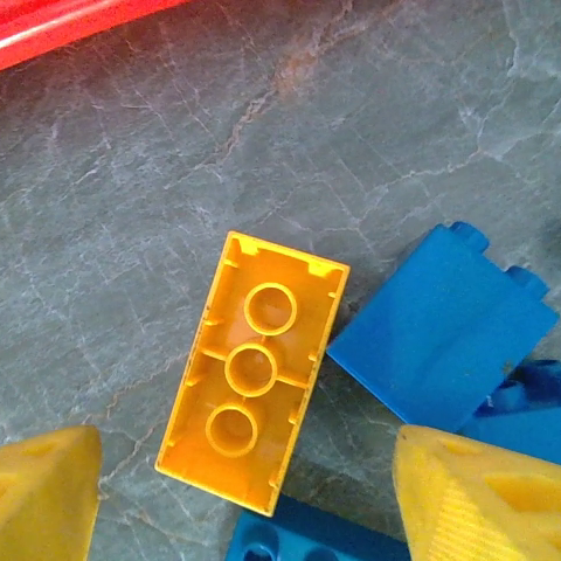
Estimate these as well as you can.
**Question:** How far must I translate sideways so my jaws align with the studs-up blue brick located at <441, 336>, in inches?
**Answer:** The lateral offset of the studs-up blue brick located at <441, 336> from the gripper fingertips is 1.6 in to the right.

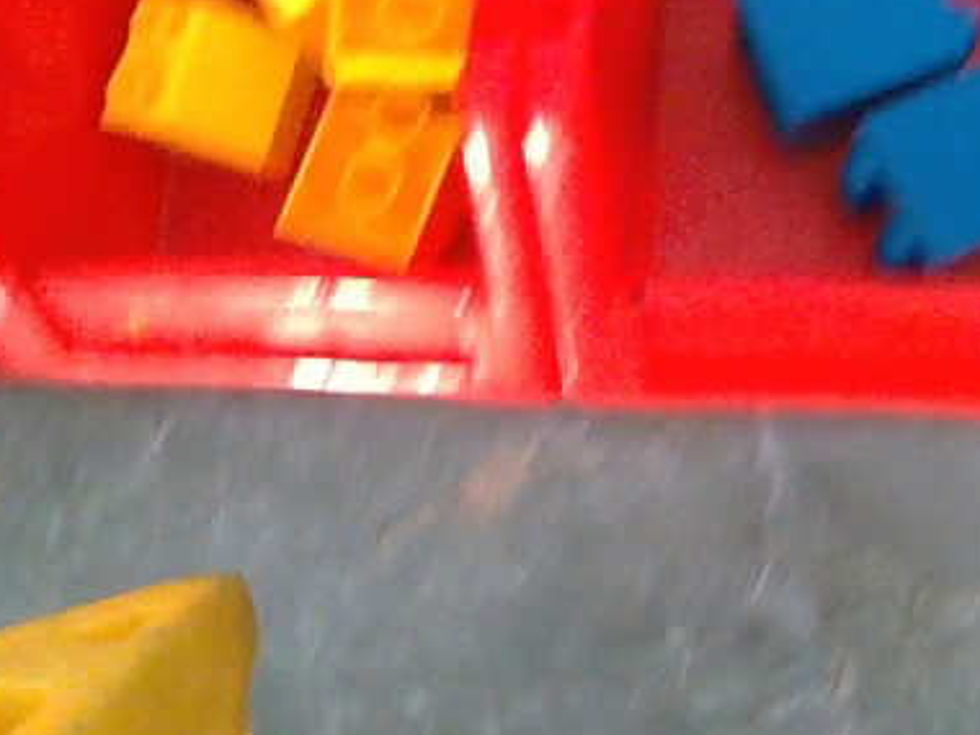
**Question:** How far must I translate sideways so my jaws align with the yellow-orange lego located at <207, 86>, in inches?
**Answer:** The lateral offset of the yellow-orange lego located at <207, 86> from the gripper fingertips is 3.8 in to the left.

